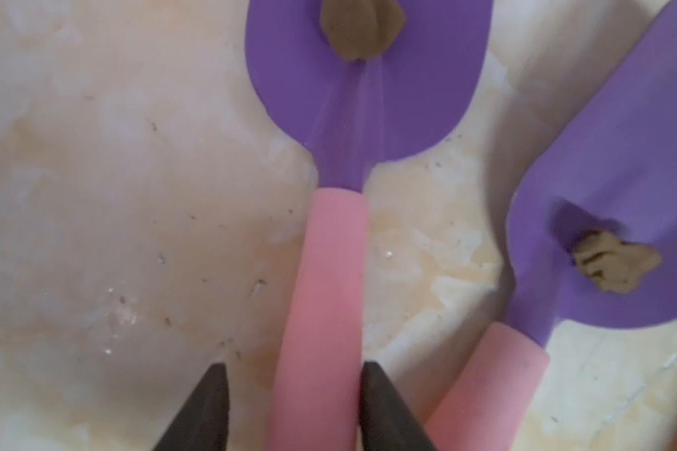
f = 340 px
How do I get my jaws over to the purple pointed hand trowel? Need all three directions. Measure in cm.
Right by 4.3 cm, up by 7.9 cm, forward by 5.0 cm.
